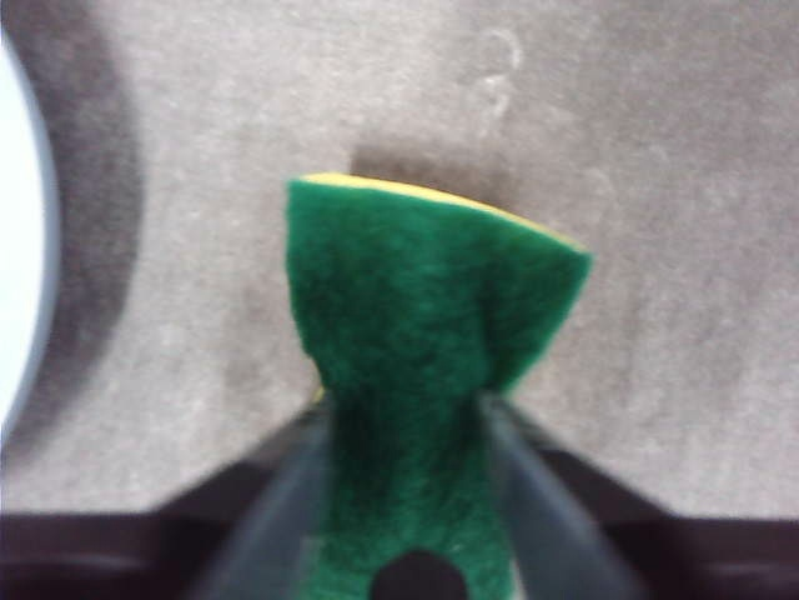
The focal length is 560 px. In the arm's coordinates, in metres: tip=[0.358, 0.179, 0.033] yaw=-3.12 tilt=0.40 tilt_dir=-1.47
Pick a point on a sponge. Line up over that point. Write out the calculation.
Sponge: at (431, 294)
Going straight down, the gripper lands at: (408, 407)
Offset right in the image ≈ 0.005 m
Offset up in the image ≈ 0.027 m
Image right, in the arm's axes = (cos(yaw), sin(yaw)) = (cos(-3.12), sin(-3.12)) = (-1.000, -0.022)
Image up, in the arm's axes = (-sin(yaw), cos(yaw)) = (0.022, -1.000)
Move = offset right × image right + offset up × image up = 0.005 × (-1.000, -0.022) + 0.027 × (0.022, -1.000) = (-0.004, -0.027) m
Target = tip + move = (0.358, 0.179) + (-0.004, -0.027) = (0.354, 0.152) m
Distance to move = √((-0.004)² + (-0.027)²) = 0.027 m
Lined up before the move (within 0.02 m)? 0.027 ≥ 0.02, so no
